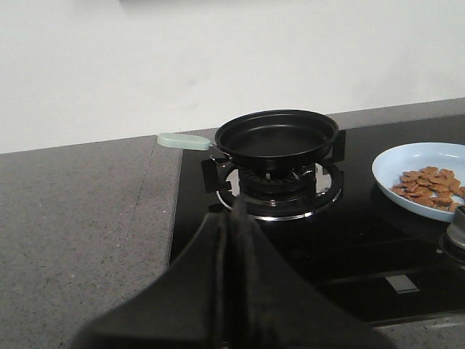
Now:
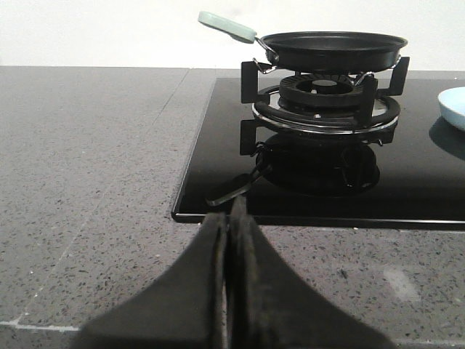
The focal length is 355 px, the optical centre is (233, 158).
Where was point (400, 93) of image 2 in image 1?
[342, 158]
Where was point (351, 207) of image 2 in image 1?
hidden
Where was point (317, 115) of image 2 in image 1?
[273, 202]
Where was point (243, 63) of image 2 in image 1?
[202, 162]
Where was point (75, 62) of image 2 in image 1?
[46, 145]
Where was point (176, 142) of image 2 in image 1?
[154, 247]
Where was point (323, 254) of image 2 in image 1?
out of view
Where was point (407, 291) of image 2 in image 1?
out of view
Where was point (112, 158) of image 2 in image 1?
[99, 280]
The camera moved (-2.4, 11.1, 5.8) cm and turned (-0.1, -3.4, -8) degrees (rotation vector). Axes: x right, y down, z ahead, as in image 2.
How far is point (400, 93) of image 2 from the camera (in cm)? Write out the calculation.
In image 1: (342, 158)
Lens distortion: small
Corrected for the turn = (342, 158) rotated by (0.1, 3.4, 8) degrees = (364, 174)
Parallax in y = 174 - 93 = 81 px
Pixels from centre = 174 - 158 = 16 px
Depth = (focal length * move down - pixels from centre * move ahead) / parallax = (355 * 11.1 - 16 * 5.8) / 81 = (3940.5 - 92.8) / 81 = 3847.7 / 81 = 47.5 cm
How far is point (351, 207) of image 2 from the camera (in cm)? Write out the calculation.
In image 1: hidden, so can't triangulate
Depth by eye: about 26.1 cm
